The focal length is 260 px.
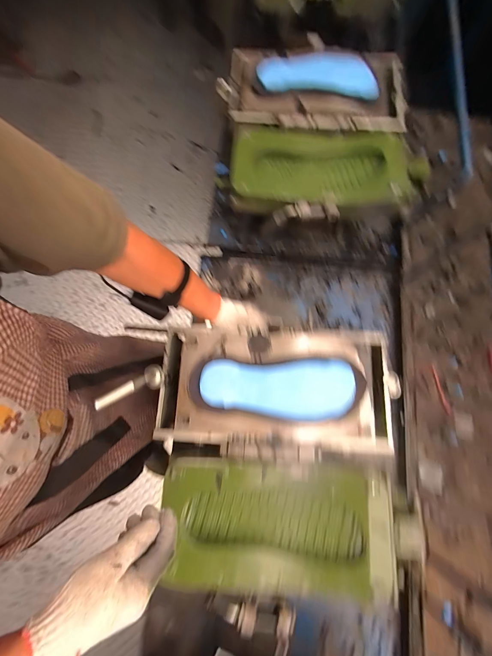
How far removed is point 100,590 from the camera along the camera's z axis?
25.7 cm

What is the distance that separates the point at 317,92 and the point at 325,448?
0.710 m

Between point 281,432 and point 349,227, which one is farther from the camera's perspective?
point 349,227

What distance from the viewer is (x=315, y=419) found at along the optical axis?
42.1 cm

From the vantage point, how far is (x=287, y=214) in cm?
52.1

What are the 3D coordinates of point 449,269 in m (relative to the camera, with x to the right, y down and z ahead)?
(0.624, -0.179, 0.808)

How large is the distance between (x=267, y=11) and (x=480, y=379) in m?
1.194

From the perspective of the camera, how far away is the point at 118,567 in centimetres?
26.9

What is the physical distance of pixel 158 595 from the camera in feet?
1.769

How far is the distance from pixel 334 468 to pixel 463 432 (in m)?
0.478

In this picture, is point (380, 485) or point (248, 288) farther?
point (248, 288)

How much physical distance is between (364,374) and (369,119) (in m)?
0.548

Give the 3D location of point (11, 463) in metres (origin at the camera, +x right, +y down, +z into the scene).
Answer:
(-0.225, 0.129, 0.253)

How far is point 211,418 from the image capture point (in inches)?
17.22

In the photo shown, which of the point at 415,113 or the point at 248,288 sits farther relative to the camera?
the point at 415,113

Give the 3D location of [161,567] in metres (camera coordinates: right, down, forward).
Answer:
(-0.093, 0.264, 0.290)

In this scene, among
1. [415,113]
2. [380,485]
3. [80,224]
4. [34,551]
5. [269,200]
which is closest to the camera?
[80,224]

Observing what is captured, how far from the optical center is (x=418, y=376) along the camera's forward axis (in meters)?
0.667

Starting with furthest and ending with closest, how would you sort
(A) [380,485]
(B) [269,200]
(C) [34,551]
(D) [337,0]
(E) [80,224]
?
(C) [34,551]
(D) [337,0]
(B) [269,200]
(A) [380,485]
(E) [80,224]

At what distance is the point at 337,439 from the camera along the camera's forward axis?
1.415ft

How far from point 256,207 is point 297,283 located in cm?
20.8

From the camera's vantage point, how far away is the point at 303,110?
0.555 meters

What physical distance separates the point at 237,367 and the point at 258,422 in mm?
97
